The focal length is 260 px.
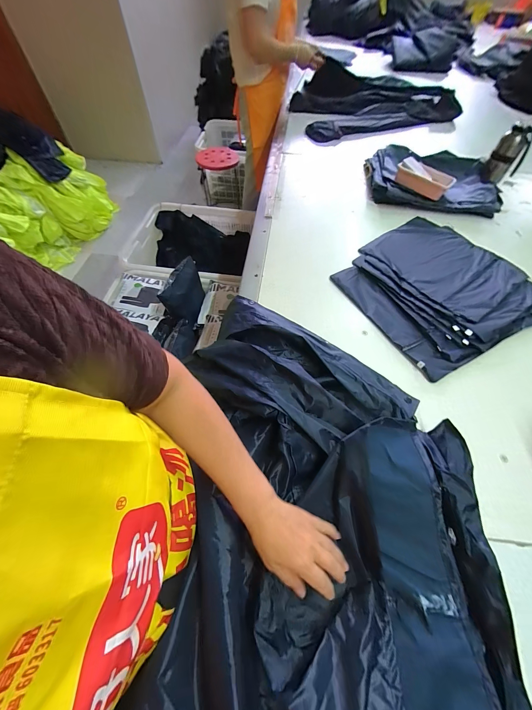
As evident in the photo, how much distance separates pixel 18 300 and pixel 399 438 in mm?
482

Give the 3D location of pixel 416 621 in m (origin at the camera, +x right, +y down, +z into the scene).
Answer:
(0.192, 0.340, 0.338)

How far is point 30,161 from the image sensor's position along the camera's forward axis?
1.600 metres

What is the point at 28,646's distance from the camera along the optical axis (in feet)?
0.454

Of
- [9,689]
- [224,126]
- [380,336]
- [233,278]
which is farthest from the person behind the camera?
[224,126]

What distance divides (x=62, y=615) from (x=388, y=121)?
175.6cm

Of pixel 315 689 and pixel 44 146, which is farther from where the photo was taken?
pixel 44 146

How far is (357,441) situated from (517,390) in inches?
15.05

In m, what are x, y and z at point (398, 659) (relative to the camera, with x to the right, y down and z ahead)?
(0.160, 0.368, 0.320)

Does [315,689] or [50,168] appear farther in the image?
[50,168]

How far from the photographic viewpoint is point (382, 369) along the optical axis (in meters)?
0.543

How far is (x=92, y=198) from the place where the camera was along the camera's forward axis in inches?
72.00

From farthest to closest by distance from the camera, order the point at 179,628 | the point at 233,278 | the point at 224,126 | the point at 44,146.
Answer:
the point at 224,126
the point at 44,146
the point at 233,278
the point at 179,628

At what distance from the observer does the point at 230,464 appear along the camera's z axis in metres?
0.338

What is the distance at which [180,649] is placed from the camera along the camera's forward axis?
1.034ft

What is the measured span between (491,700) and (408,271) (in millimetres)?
727

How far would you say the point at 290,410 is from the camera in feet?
1.421

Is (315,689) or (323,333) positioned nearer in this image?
(315,689)

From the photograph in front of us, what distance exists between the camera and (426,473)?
400mm

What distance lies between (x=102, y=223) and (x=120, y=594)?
2.305 meters

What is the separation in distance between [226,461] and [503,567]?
0.429 metres

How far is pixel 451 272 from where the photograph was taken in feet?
2.247

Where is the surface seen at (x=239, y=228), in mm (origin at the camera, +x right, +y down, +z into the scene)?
(-172, -815, 1701)
